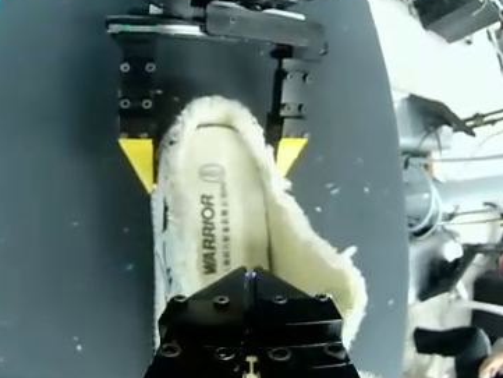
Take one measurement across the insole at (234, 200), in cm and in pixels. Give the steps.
Physical size ~ 4.3 cm
Edges: (196, 206), (264, 196)
Apparent size = sqrt((264 - 196)**2 + (206 - 196)**2) = 69 px
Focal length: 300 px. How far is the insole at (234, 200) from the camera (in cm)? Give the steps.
Depth = focal length * physical size / apparent size = 300 * 4.3 / 69 = 18.7 cm
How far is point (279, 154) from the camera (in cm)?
19.4
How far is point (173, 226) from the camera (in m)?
0.164
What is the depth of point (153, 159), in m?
0.165
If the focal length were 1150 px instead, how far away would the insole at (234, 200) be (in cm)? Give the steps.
Depth = focal length * physical size / apparent size = 1150 * 4.3 / 69 = 71.7 cm
